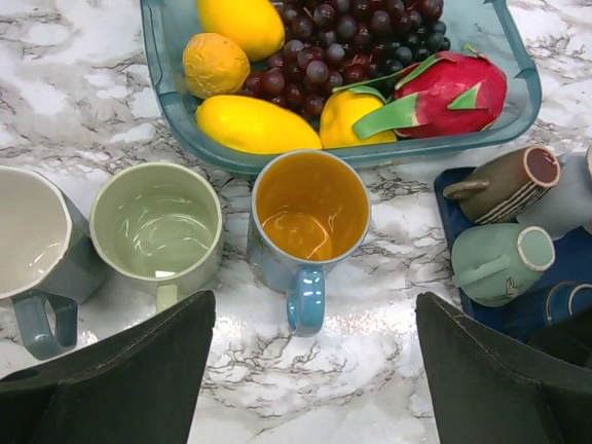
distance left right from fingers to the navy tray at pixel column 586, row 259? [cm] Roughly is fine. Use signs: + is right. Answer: 30
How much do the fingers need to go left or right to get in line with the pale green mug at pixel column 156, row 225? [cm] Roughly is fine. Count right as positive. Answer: -15
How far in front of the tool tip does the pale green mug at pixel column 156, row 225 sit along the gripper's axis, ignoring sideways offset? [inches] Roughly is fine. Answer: 7
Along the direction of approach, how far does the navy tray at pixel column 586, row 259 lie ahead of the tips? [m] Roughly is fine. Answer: 0.21
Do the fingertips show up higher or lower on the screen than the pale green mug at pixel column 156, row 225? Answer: lower
